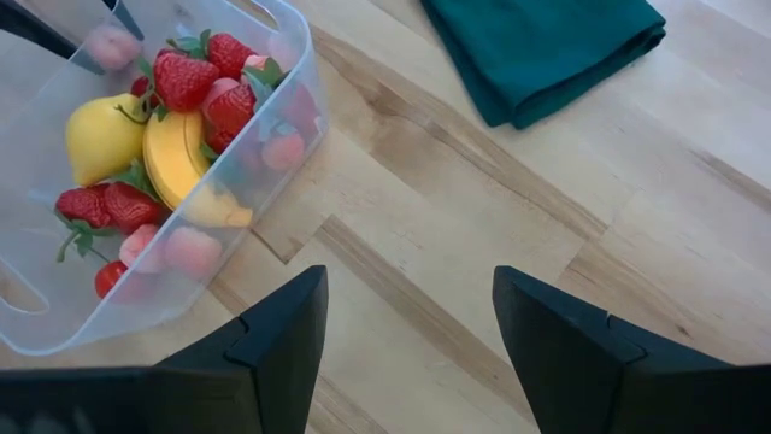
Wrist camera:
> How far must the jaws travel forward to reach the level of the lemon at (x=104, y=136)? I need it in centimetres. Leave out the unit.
13.9
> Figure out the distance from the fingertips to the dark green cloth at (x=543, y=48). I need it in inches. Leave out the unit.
8.2
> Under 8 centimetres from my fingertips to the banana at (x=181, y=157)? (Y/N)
N.
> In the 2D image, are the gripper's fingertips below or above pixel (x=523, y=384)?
Above.
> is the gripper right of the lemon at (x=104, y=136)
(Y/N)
Y.
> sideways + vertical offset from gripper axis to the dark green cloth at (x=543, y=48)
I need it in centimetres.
9.1 to the right; 6.8 up
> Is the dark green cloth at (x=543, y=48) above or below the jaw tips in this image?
Above.
